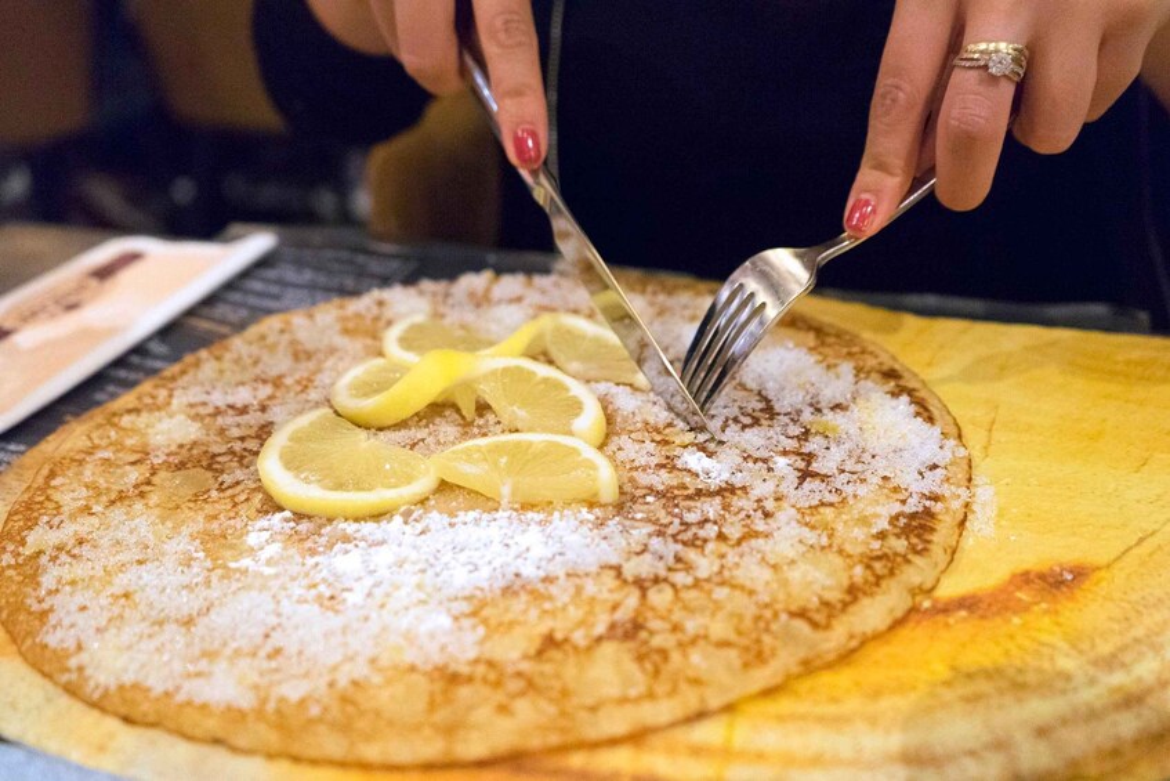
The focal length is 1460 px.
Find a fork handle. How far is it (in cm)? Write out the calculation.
Location: (902, 208)
Endpoints: (817, 263), (937, 177)
Apparent size = sqrt((937 - 817)^2 + (263 - 177)^2) = 148 px
True size: about 4.7 cm
Distance from the camera = focal length * true size / apparent size = 1460 * 4.7 / 148 = 46.4 cm
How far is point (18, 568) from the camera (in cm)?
43.4
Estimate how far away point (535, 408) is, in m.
0.480
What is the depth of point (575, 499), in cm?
44.1
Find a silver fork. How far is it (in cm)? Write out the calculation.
Location: (763, 303)
Endpoints: (683, 375), (931, 170)
Apparent size = sqrt((931 - 683)^2 + (375 - 170)^2) = 322 px
True size: about 10.6 cm
Distance from the camera = focal length * true size / apparent size = 1460 * 10.6 / 322 = 48.1 cm
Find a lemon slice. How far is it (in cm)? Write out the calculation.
Location: (482, 378)
Endpoints: (336, 383), (598, 402)
Apparent size = sqrt((598 - 336)^2 + (402 - 383)^2) = 263 px
True size: about 8.7 cm
Distance from the camera = focal length * true size / apparent size = 1460 * 8.7 / 263 = 48.3 cm
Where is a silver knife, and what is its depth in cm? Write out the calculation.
Location: (596, 273)
Endpoints: (460, 51), (709, 433)
Apparent size = sqrt((709 - 460)^2 + (433 - 51)^2) = 456 px
True size: about 15.6 cm
Distance from the camera = focal length * true size / apparent size = 1460 * 15.6 / 456 = 49.9 cm
